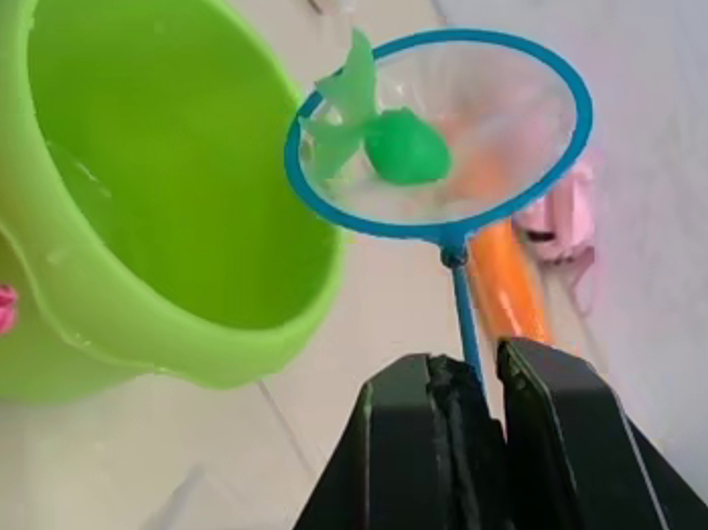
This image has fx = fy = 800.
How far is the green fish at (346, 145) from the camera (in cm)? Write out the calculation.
Physical size ≈ 2.6 cm
Edges: (310, 173), (392, 110)
Size in pixels = sqrt((392 - 310)^2 + (173 - 110)^2) = 103 px
Distance = focal length * physical size / size in pixels = 800 * 2.6 / 103 = 20.2 cm
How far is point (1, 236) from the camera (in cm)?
18.0
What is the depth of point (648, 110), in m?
0.601
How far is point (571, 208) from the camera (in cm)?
64.0
